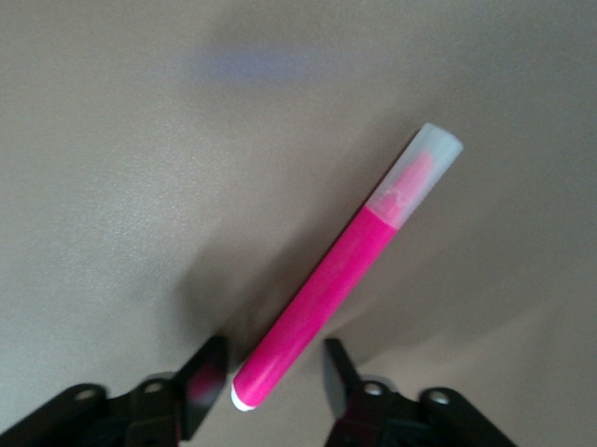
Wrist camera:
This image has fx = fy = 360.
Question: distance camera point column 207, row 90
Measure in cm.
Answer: Roughly 12.4 centimetres.

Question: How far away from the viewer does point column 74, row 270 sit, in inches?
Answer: The depth is 5.6 inches.

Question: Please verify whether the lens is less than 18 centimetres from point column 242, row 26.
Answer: Yes

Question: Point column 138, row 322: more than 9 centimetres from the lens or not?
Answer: Yes

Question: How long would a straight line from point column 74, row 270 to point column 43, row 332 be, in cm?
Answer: I get 3.4 centimetres.

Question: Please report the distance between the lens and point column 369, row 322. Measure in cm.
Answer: About 15.0 centimetres.

